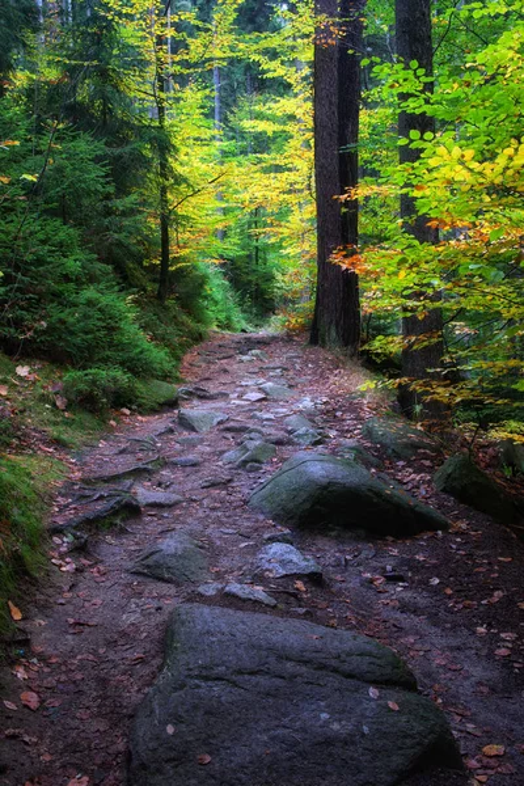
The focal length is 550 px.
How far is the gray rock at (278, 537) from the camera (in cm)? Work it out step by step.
Edges: (263, 535), (293, 538)
True size ≈ 26.1 cm
Apparent size = √((293 − 263)² + (538 − 535)²) = 30 px
Depth = focal length × true size / apparent size = 550 × 26.1 / 30 = 478.5 cm
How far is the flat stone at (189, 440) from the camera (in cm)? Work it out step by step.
Edges: (176, 441), (203, 437)
True size ≈ 35.8 cm
Apparent size = √((203 − 176)² + (441 − 437)²) = 27 px
Depth = focal length × true size / apparent size = 550 × 35.8 / 27 = 729.3 cm
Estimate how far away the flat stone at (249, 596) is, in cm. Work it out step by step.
Edges: (223, 590), (276, 603)
True size ≈ 37.2 cm
Apparent size = √((276 − 223)² + (603 − 590)²) = 55 px
Depth = focal length × true size / apparent size = 550 × 37.2 / 55 = 372.0 cm
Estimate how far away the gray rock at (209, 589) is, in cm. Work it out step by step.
Edges: (196, 589), (222, 589)
True size ≈ 17.7 cm
Apparent size = 222 − 196 = 26 px
Depth = focal length × true size / apparent size = 550 × 17.7 / 26 = 374.4 cm
